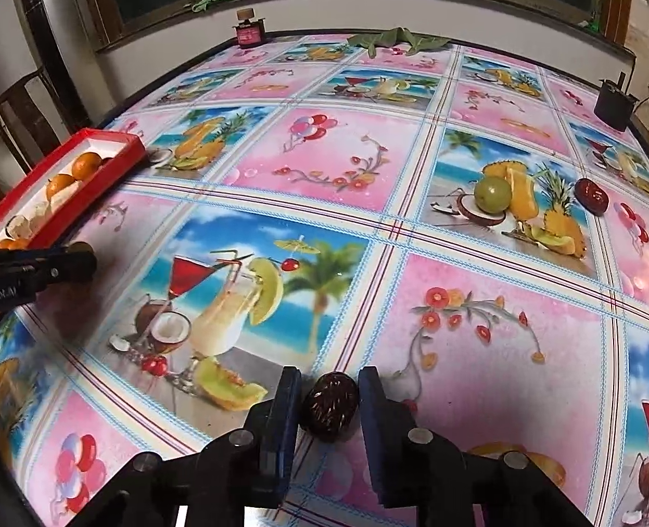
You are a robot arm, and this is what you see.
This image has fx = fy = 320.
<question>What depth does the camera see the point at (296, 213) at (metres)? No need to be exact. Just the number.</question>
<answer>0.20</answer>
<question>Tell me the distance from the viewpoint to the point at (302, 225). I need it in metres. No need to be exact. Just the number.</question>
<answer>0.19</answer>
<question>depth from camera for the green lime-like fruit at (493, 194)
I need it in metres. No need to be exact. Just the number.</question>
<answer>0.17</answer>
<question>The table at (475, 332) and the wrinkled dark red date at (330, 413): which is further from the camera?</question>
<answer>table</answer>
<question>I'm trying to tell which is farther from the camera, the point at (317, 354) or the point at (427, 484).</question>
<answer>point at (317, 354)</answer>
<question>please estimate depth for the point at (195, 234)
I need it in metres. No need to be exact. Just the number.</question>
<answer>0.20</answer>
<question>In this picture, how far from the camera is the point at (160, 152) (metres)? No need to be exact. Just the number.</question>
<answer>0.29</answer>
